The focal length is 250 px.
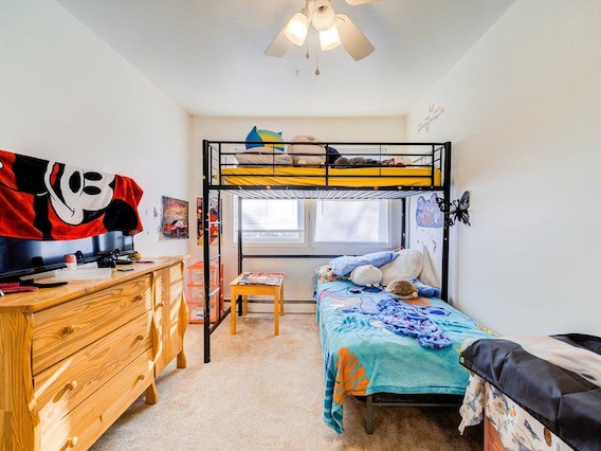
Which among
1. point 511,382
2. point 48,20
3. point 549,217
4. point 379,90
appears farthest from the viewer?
point 379,90

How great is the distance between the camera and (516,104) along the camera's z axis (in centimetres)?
162

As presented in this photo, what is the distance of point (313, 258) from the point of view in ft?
12.6

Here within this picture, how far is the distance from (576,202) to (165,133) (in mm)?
3681

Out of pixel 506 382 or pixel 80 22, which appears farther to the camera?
pixel 80 22

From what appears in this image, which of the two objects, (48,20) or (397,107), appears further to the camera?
(397,107)

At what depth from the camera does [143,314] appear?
184cm

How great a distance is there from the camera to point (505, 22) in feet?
5.65

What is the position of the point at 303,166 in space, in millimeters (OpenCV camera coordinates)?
(30, -549, 2388)

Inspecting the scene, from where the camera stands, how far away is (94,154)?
2.10 metres

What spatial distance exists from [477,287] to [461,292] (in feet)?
0.84

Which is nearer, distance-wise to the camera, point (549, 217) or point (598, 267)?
point (598, 267)

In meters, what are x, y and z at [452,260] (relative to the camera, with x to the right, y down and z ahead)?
(1.50, 0.35, 2.45)

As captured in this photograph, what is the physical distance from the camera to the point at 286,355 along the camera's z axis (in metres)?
2.56

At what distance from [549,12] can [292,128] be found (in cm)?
274

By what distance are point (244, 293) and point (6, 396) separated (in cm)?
207

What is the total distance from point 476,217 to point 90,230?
292 cm

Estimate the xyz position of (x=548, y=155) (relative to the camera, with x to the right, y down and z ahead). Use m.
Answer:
(1.42, -0.40, 1.39)

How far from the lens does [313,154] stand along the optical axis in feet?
7.76

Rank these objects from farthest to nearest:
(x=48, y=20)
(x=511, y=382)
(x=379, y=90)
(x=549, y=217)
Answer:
(x=379, y=90) > (x=48, y=20) > (x=549, y=217) > (x=511, y=382)

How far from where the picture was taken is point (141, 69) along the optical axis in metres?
2.56

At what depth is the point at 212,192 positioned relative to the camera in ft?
12.2

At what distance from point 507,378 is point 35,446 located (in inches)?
77.3
